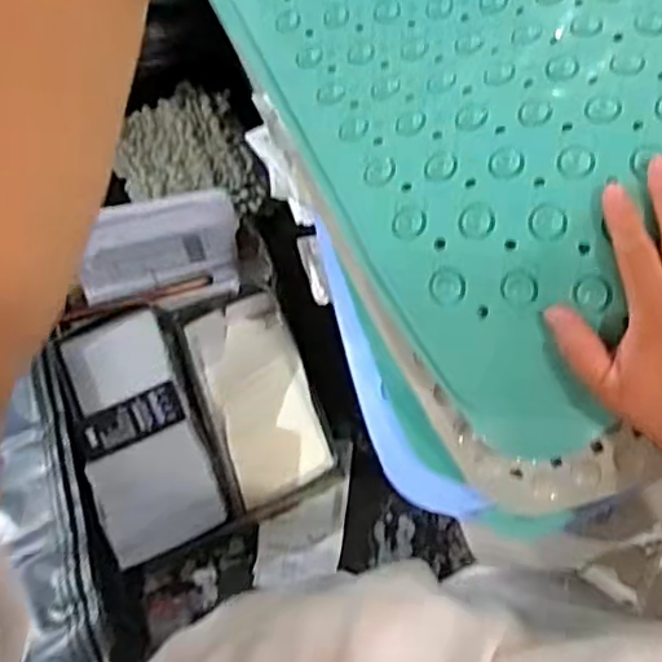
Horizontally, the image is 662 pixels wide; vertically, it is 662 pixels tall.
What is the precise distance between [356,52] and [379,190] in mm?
145

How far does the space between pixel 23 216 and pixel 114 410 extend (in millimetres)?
466

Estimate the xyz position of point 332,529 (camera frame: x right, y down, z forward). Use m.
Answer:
(0.007, 0.181, 0.724)

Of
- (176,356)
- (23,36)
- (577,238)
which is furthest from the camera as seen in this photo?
(176,356)

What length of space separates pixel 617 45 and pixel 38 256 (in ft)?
1.23

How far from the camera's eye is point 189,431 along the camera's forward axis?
0.69 m

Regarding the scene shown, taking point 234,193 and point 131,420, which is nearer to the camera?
point 131,420

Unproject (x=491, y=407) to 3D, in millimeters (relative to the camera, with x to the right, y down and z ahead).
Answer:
(107, 49, 478)

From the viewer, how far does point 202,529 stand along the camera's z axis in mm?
672

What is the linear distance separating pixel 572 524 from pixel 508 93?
321 millimetres

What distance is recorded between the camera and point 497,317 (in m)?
0.44

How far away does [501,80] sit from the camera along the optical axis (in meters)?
0.48

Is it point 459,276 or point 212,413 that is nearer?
point 459,276

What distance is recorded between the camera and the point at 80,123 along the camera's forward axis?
0.28m

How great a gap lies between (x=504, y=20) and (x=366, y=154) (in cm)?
15.0

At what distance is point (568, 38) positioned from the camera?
473 mm

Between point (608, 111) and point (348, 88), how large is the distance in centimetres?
19.8

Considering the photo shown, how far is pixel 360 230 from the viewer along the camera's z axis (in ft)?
1.57

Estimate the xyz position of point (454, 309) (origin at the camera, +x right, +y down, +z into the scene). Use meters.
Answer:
(0.077, -0.014, 0.447)

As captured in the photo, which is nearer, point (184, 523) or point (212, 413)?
point (184, 523)

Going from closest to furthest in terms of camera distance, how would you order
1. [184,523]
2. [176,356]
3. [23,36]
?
[23,36] → [184,523] → [176,356]

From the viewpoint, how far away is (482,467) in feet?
1.66

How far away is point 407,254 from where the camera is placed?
455 millimetres
